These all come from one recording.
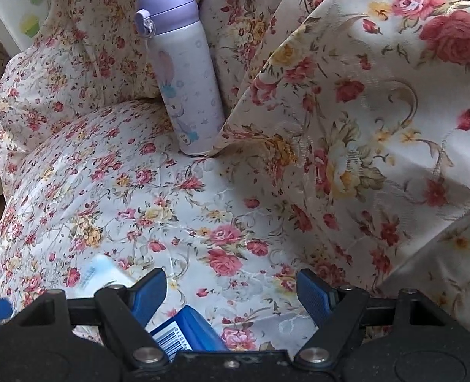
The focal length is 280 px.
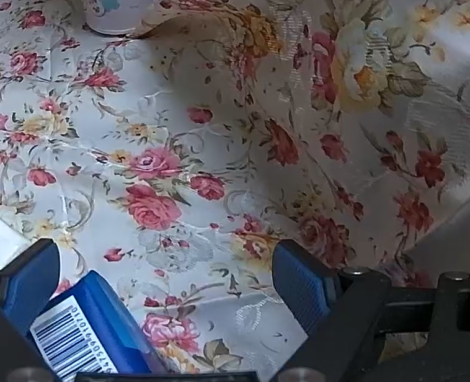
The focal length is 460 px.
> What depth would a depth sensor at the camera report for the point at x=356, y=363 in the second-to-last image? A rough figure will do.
About 49 mm.
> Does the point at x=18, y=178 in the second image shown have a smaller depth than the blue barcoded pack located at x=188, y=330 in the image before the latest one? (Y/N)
N.
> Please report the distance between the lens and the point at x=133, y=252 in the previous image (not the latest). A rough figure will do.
About 273 mm.
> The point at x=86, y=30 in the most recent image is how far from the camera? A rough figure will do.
About 327 mm.
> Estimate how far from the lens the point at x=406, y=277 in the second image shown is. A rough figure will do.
About 156 mm.
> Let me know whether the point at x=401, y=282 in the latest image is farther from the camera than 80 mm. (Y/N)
Y.
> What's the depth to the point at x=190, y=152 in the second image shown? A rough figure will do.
About 257 mm.
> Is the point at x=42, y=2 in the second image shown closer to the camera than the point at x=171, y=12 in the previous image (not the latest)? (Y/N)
N.
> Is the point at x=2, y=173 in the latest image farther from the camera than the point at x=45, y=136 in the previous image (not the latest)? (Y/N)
N.
